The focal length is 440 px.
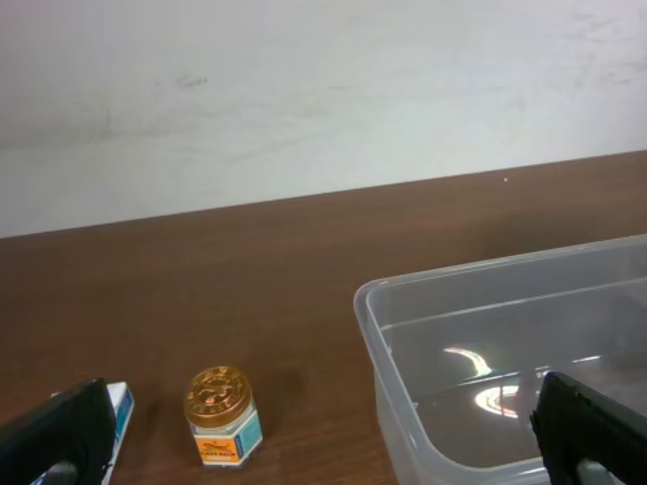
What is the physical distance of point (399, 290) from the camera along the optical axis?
257mm

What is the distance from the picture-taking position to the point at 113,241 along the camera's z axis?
21.69 inches

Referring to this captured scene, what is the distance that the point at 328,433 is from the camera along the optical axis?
28.5 cm

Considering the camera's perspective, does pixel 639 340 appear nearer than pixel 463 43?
Yes

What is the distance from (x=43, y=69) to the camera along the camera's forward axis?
506mm

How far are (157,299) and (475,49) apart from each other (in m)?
0.51

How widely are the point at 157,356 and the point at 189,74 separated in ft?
1.14

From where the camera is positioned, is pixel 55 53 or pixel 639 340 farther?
pixel 55 53

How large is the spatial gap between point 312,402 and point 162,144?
405mm

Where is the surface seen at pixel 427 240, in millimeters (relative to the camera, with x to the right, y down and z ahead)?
(119, -2, 498)

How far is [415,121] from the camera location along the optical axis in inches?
24.08

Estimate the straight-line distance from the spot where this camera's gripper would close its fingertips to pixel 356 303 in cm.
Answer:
15.1

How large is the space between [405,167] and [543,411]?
572 millimetres

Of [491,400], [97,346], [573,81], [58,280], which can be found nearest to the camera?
[491,400]

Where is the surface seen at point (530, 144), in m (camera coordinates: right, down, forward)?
(0.315, -0.149, 0.660)

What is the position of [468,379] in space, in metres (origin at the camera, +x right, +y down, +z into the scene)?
(0.102, 0.096, 0.305)

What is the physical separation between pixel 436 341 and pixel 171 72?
1.470 ft

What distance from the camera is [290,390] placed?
1.049 feet

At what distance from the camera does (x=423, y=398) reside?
0.988 ft

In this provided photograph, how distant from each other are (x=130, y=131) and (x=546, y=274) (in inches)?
19.72

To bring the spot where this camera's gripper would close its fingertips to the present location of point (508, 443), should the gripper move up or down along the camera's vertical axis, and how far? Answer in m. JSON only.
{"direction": "down", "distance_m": 0.090}

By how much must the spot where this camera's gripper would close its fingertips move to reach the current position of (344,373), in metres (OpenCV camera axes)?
(0.015, 0.065, 0.234)

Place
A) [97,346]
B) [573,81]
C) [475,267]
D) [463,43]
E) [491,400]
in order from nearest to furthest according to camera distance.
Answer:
[475,267] < [491,400] < [97,346] < [463,43] < [573,81]

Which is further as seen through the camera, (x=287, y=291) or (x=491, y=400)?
(x=287, y=291)

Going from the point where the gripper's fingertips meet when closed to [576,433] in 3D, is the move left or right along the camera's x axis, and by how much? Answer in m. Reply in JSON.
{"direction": "right", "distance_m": 0.047}

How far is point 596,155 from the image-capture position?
691 millimetres

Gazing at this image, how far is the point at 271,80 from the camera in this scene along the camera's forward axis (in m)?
0.55
